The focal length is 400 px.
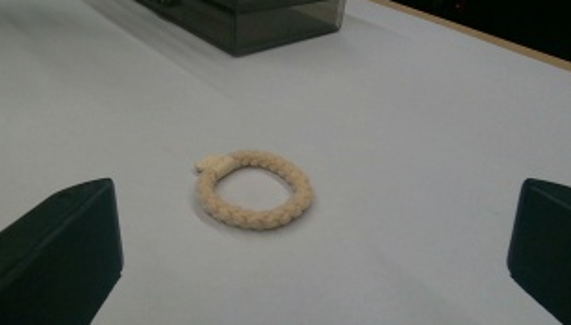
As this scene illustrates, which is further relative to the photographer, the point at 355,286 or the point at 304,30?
the point at 304,30

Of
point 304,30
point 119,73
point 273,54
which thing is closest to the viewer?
point 119,73

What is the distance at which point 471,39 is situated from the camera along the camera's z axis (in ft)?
1.399

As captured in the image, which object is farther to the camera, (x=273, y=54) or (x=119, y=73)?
(x=273, y=54)

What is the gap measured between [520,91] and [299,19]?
194 millimetres

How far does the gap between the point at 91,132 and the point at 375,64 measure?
23.4cm

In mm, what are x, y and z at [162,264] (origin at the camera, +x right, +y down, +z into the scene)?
(-49, 40, 157)

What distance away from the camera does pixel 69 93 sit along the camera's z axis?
0.854 feet

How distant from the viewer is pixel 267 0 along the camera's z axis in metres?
0.326

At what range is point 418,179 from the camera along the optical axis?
0.218 meters

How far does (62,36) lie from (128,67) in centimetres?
9.0

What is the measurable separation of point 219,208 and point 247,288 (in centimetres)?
4.0

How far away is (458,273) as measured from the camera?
0.166 m

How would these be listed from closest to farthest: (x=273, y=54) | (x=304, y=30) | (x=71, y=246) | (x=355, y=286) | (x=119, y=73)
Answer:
1. (x=71, y=246)
2. (x=355, y=286)
3. (x=119, y=73)
4. (x=273, y=54)
5. (x=304, y=30)

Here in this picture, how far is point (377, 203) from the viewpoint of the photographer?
0.198 metres

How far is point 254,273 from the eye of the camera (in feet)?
0.516

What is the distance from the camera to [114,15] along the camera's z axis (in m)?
0.392

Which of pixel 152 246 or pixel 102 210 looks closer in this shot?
pixel 102 210

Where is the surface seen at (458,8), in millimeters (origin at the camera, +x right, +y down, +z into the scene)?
(837, -744, 1956)

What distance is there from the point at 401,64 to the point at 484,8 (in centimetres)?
180.4

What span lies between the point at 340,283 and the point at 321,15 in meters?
0.289

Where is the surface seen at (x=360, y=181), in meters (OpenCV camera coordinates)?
(0.039, 0.010, 0.212)

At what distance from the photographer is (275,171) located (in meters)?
0.209
